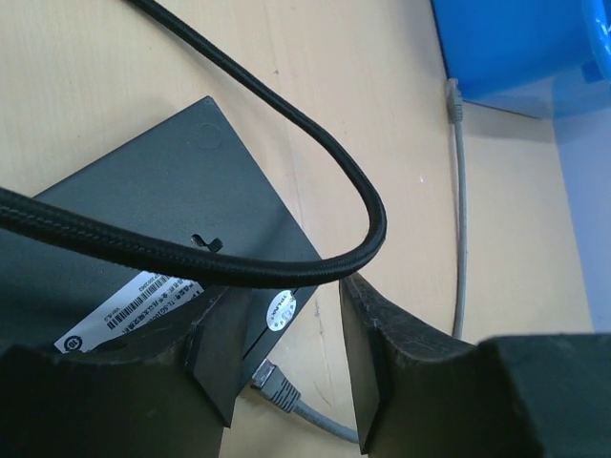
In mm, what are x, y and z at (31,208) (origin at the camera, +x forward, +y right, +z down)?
(62, -47, -4)

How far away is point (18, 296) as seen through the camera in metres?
0.103

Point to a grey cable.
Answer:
(460, 220)

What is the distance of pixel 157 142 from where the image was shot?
13.5 cm

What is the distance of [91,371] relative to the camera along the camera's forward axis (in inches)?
1.75

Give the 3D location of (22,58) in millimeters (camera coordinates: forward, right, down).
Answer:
(133, -103, -63)

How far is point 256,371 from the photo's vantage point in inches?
6.11

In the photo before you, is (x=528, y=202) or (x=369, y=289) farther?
(x=528, y=202)

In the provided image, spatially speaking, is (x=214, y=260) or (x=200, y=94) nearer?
(x=214, y=260)

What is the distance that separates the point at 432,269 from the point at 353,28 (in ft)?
0.632

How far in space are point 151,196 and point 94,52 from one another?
0.070 meters

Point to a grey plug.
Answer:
(273,379)

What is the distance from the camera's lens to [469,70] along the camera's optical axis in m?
0.343

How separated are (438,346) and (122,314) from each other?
0.324 ft

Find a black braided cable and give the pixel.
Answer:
[324,137]

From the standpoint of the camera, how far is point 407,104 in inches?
12.05

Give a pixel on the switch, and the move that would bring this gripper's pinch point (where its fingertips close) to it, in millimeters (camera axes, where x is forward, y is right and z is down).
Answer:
[162,220], offset (-16, -46, -21)

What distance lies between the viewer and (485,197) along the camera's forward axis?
38.5 centimetres

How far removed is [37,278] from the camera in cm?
10.7

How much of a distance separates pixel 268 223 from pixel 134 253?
0.097m

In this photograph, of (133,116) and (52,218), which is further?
(133,116)
